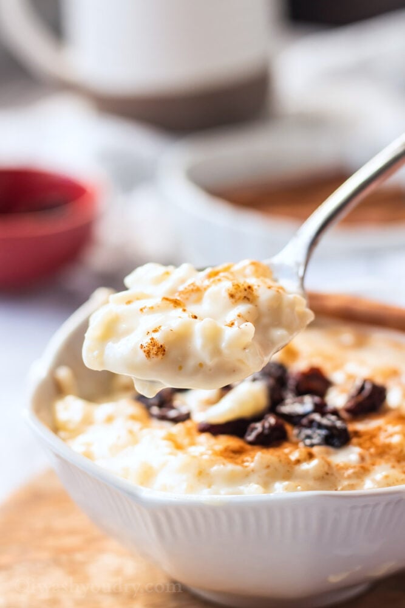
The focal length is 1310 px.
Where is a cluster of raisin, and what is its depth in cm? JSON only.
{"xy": [285, 409], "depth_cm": 31.6}
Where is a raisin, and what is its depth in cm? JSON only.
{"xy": [226, 427], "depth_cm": 30.8}
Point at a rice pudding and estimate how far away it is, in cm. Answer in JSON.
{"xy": [194, 326], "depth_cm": 28.5}
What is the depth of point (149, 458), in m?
0.29
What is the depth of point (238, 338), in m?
0.28
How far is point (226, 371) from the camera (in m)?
0.28
